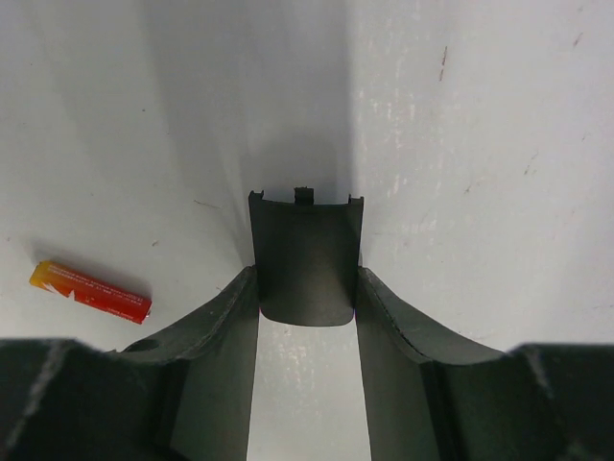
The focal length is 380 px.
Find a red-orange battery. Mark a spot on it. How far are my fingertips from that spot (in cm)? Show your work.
Where the fingertips would meet: at (308, 275), depth ≈ 14.9 cm
Red-orange battery: at (54, 278), depth ≈ 14.1 cm
Forward = object depth - fingertip depth = 14.1 - 14.9 = -0.8 cm
Right of the fingertips ≈ -9.6 cm
Down from the fingertips ≈ 0.0 cm
Distance = √(forward² + right² + down²) = √((-0.8)² + (-9.6)² + 0.0²) = 9.6 cm
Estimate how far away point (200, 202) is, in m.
0.13
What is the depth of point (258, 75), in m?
0.11
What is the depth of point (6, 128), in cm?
11.5
